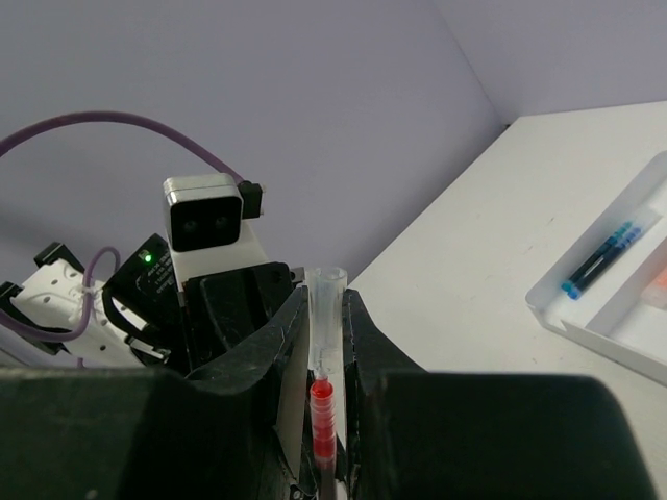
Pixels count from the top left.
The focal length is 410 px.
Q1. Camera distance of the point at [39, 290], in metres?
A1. Roughly 0.421 m.

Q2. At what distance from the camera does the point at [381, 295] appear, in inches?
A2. That's 28.4 in.

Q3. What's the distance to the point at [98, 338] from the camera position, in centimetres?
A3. Roughly 43.7 cm.

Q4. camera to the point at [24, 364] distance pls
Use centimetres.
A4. About 67.6 cm from the camera.

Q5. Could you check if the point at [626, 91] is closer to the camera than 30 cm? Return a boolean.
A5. false

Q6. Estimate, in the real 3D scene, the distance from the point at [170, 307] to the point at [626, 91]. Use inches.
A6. I'd say 28.9 in.

